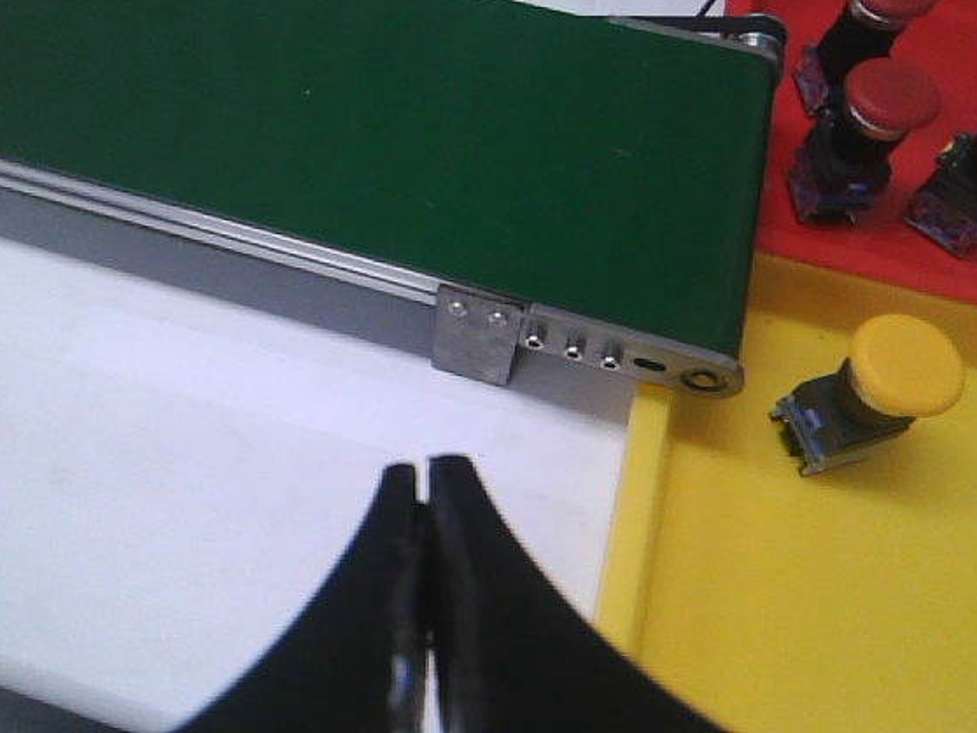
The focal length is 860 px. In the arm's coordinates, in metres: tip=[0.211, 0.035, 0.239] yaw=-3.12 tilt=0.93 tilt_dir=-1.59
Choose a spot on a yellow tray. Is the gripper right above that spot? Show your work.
Yellow tray: pixel (794, 602)
Where the gripper would land: (415, 726)
Error right in the image ≈ 0.144 m
Error up in the image ≈ 0.040 m
Image right, in the arm's axes = (cos(yaw), sin(yaw)) = (cos(-3.12), sin(-3.12)) = (-1.000, -0.022)
Image up, in the arm's axes = (-sin(yaw), cos(yaw)) = (0.022, -1.000)
Move = error right × image right + error up × image up = 0.144 × (-1.000, -0.022) + 0.040 × (0.022, -1.000) = (-0.143, -0.043) m
Target = tip + move = (0.211, 0.035) + (-0.143, -0.043) = (0.068, -0.008) m
Distance to move = √((-0.143)² + (-0.043)²) = 0.149 m
Lined up (within 0.02 m)? 0.149 ≥ 0.02, so no
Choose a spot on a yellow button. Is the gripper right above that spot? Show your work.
Yellow button: pixel (906, 364)
Where the gripper would land: (415, 726)
Error right in the image ≈ 0.167 m
Error up in the image ≈ 0.100 m
Image right, in the arm's axes = (cos(yaw), sin(yaw)) = (cos(-3.12), sin(-3.12)) = (-1.000, -0.022)
Image up, in the arm's axes = (-sin(yaw), cos(yaw)) = (0.022, -1.000)
Move = error right × image right + error up × image up = 0.167 × (-1.000, -0.022) + 0.100 × (0.022, -1.000) = (-0.165, -0.104) m
Target = tip + move = (0.211, 0.035) + (-0.165, -0.104) = (0.046, -0.069) m
Distance to move = √((-0.165)² + (-0.104)²) = 0.195 m
Lined up (within 0.02 m)? 0.195 ≥ 0.02, so no
